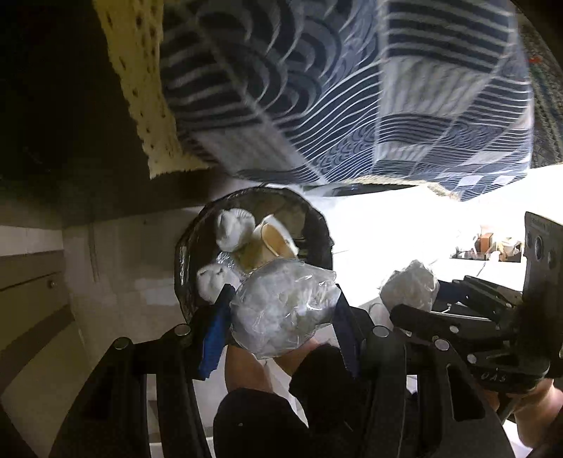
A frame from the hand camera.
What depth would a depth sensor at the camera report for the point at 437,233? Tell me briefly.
About 140.8 cm from the camera.
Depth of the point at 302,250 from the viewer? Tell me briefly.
Approximately 39.6 cm.
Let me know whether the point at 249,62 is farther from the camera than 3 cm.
yes
